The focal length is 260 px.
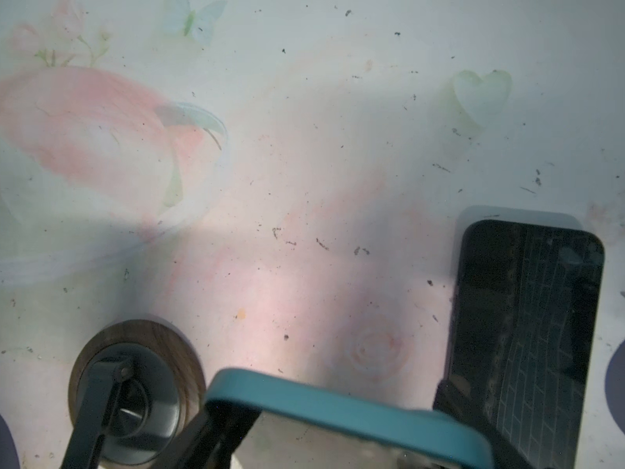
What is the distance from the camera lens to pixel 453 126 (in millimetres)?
158

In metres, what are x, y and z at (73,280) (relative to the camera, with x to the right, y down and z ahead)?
(-0.166, 0.030, 0.197)

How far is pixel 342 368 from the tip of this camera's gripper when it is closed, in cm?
7.4

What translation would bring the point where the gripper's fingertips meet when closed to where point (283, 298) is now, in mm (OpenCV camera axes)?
(-24, -15, 78)

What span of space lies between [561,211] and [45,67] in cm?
35.7

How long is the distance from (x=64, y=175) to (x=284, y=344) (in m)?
0.19

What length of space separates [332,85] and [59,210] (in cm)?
20.8

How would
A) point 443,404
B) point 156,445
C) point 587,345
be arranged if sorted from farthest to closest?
point 156,445, point 587,345, point 443,404

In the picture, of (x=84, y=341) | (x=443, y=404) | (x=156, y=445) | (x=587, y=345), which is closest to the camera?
(x=443, y=404)

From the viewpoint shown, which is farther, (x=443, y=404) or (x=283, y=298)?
(x=283, y=298)

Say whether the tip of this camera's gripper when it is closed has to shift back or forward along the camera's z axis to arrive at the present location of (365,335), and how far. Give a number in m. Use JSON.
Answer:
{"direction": "forward", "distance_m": 0.068}

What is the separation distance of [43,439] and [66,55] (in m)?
0.25

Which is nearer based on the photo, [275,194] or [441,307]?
[441,307]

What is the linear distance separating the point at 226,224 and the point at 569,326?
0.688 feet

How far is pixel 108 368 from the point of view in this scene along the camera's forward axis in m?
0.16

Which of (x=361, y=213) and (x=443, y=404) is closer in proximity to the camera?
(x=443, y=404)

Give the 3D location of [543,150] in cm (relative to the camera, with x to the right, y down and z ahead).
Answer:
(13.7, -4.7, 14.8)

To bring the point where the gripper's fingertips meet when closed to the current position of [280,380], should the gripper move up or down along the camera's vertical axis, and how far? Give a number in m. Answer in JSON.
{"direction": "up", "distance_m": 0.022}

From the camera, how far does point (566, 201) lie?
0.14 meters

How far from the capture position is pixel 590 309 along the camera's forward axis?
0.428 feet

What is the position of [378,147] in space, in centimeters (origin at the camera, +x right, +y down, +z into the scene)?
(4.3, -5.1, 16.5)

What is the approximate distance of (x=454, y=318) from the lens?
0.14m

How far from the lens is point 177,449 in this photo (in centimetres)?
6.7

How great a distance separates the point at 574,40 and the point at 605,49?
18mm

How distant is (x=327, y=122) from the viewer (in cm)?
17.2

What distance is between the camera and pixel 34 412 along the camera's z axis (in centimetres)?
19.7

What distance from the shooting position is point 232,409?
0.08 m
